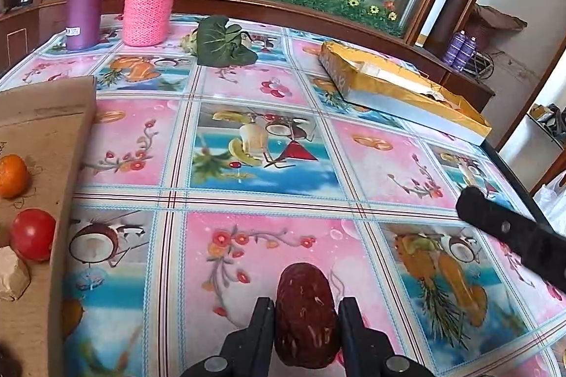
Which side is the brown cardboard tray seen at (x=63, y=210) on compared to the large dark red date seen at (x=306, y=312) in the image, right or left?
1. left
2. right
1. left
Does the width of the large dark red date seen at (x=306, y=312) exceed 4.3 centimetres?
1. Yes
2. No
2. No
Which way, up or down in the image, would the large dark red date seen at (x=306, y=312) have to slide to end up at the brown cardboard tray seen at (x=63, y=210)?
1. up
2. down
1. up
